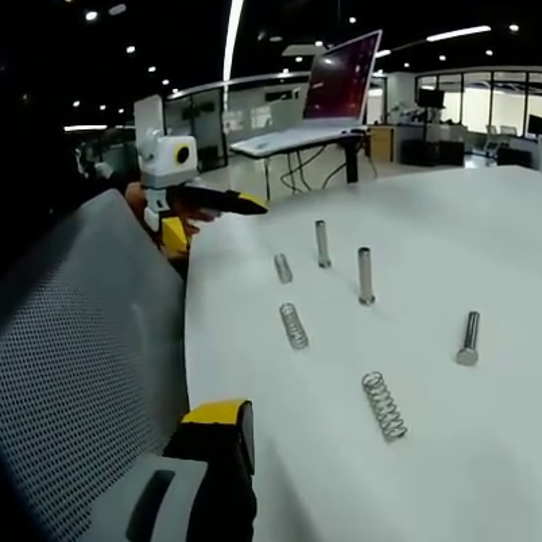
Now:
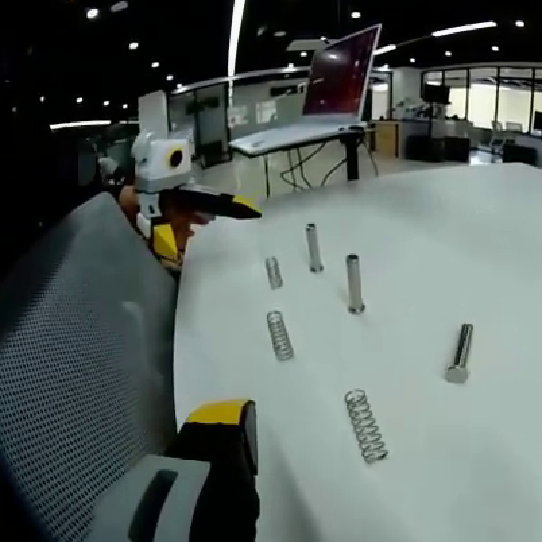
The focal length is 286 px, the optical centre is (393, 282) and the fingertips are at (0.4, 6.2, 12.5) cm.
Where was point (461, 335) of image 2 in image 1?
[469, 322]
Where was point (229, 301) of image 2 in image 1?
[239, 296]
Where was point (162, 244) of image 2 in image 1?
[172, 236]
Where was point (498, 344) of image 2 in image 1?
[503, 330]
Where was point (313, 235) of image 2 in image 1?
[322, 231]
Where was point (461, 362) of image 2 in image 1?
[471, 345]
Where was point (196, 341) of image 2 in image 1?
[205, 337]
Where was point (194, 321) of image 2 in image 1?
[203, 317]
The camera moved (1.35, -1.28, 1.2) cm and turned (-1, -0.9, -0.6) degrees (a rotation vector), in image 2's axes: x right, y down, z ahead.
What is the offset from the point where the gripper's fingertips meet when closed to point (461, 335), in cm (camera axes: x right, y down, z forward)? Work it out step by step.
Same point in image 1: (469, 322)
Lens distortion: small
Without the rotation = (469, 322) rotated by (1, 0.9, 0.6) degrees = (473, 318)
Shift in y = 318 - 335 = -17 px
Pixels from centre = 318 - 282 = 36 px
Depth = (focal length * move down - pixels from centre * move ahead) / shift = (286 * (-1.28) - 36 * 1.2) / (-17) = (-366.08 - 43.2) / (-17) = -409.28 / (-17) = 24.1 cm
Right of the camera ~ 5.9 cm
Down from the camera ~ 4.6 cm
Offset = (right, down, depth) - fingertips = (5.9, 4.6, 24.1) - (0.4, 6.2, 12.5) = (5.5, -1.6, 11.6) cm
Between the fingers? no
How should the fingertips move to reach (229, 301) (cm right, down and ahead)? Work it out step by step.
Same point in image 1: (239, 296)
Lens distortion: too large to triangulate
Estimated depth ~ 28.9 cm
Right of the camera ~ -18.8 cm
Down from the camera ~ 2.1 cm
Offset = (right, down, depth) - fingertips = (-18.8, 2.1, 28.9) - (0.4, 6.2, 12.5) = (-19.2, -4.1, 16.4) cm
Between the fingers? no
